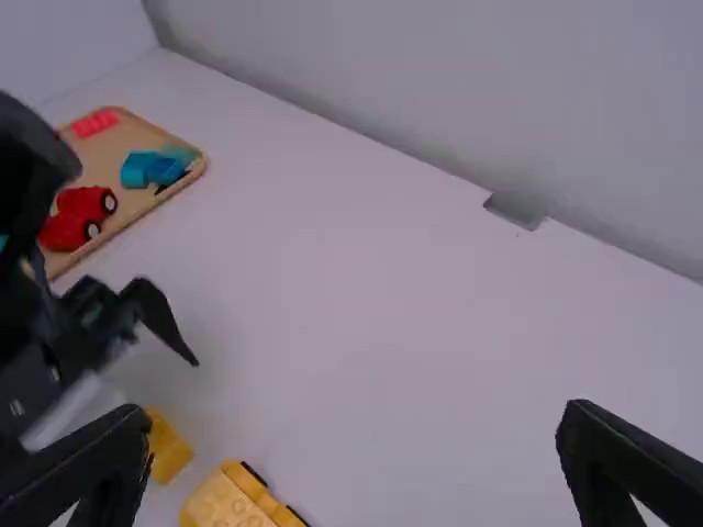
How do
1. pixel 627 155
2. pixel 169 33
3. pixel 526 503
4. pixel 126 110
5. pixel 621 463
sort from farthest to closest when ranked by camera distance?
pixel 169 33
pixel 126 110
pixel 627 155
pixel 526 503
pixel 621 463

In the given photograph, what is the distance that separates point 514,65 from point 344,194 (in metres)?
0.23

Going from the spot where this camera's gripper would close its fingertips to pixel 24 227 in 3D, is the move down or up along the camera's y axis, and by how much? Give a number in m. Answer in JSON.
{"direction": "up", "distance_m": 0.057}

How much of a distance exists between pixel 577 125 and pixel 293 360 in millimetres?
357

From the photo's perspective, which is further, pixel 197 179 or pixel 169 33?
pixel 169 33

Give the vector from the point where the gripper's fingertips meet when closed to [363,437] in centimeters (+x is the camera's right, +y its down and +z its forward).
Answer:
(0.7, 10.1, 25.1)

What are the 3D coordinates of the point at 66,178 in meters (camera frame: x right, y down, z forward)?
(-0.157, -0.049, 0.233)

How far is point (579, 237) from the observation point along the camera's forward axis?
1.515ft

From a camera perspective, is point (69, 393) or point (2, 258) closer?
point (69, 393)

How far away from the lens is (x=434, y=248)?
0.47m

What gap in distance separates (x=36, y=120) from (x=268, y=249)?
10.21 inches

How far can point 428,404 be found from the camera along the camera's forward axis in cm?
35.9

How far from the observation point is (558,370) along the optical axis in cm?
36.9

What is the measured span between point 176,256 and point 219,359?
5.90 inches

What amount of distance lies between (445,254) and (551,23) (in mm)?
232

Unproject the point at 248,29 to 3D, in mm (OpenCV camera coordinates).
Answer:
(-161, -372, 662)

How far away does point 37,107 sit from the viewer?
2.372ft

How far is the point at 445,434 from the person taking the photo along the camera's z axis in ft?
1.13

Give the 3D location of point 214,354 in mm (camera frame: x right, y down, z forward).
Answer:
(-130, 80, 403)

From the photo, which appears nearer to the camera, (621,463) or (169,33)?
(621,463)

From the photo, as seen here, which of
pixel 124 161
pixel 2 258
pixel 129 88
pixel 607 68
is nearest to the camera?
pixel 2 258

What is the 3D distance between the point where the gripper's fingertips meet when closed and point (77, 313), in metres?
0.24

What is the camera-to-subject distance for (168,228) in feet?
1.69

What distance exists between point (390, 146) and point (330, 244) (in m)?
0.22

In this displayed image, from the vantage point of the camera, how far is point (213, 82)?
0.73 m

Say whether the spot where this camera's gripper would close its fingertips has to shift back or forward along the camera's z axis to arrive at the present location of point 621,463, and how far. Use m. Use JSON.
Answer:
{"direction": "back", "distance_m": 0.022}

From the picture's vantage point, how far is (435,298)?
1.393 feet
